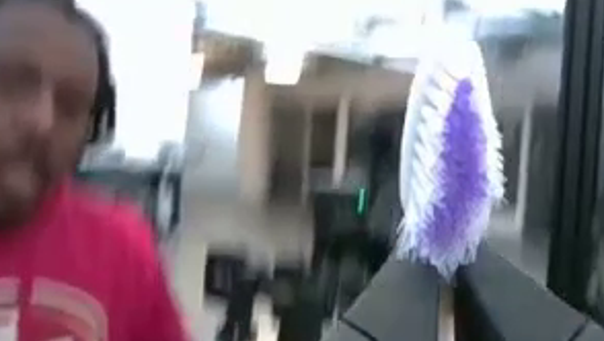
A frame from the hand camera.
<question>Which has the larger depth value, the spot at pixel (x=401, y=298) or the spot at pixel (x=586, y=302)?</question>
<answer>the spot at pixel (x=586, y=302)</answer>
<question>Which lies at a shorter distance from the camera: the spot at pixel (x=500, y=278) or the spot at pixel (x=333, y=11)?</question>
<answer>the spot at pixel (x=500, y=278)</answer>
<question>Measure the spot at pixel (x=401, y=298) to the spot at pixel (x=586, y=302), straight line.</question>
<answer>62.2 cm</answer>
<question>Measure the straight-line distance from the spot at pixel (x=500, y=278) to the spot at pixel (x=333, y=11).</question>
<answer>434.8 cm</answer>
